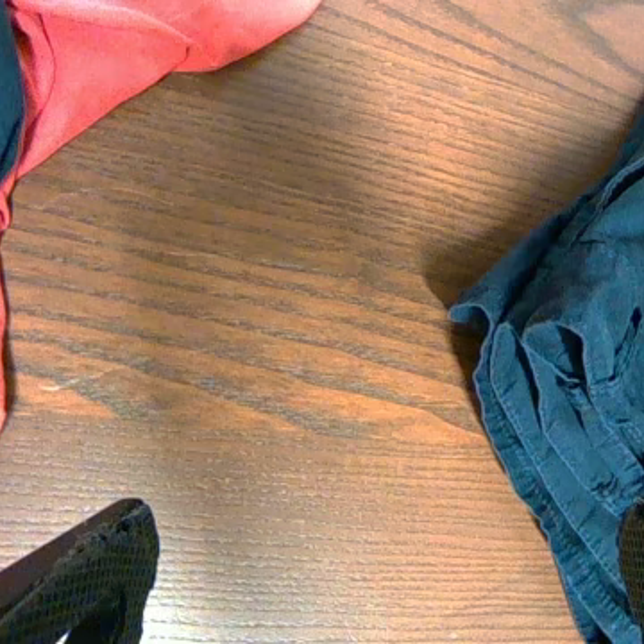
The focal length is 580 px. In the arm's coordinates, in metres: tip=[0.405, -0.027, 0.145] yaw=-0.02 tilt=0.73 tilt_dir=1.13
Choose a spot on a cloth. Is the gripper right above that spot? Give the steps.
Cloth: pixel (161, 36)
Going straight down, the gripper lands at: (260, 475)
Offset right in the image ~ -0.053 m
Offset up in the image ~ 0.177 m
Image right, in the arm's axes = (cos(yaw), sin(yaw)) = (cos(-0.02), sin(-0.02)) = (1.000, -0.020)
Image up, in the arm's axes = (-sin(yaw), cos(yaw)) = (0.020, 1.000)
Move = offset right * image right + offset up * image up = -0.053 * (1.000, -0.020) + 0.177 * (0.020, 1.000) = (-0.049, 0.178) m
Goal = tip + move = (0.405, -0.027) + (-0.049, 0.178) = (0.356, 0.151) m
Distance to move = sqrt((-0.049)**2 + 0.178**2) = 0.185 m
Lined up (within 0.02 m)? 0.185 >= 0.02, so no
